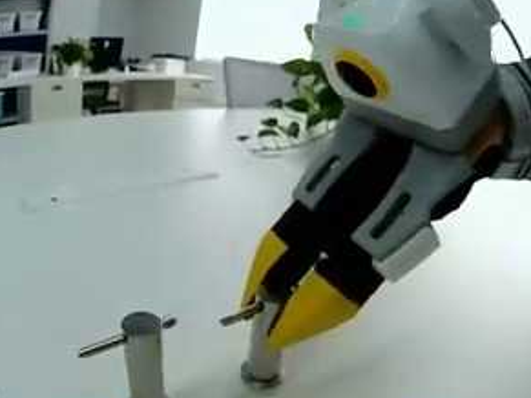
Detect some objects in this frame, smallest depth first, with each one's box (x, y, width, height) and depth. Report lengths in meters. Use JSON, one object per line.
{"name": "green potted plant", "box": [255, 24, 88, 120], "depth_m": 0.776}
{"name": "green potted plant", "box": [51, 38, 42, 37], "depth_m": 2.689}
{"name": "black monitor", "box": [89, 37, 35, 36], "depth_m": 3.188}

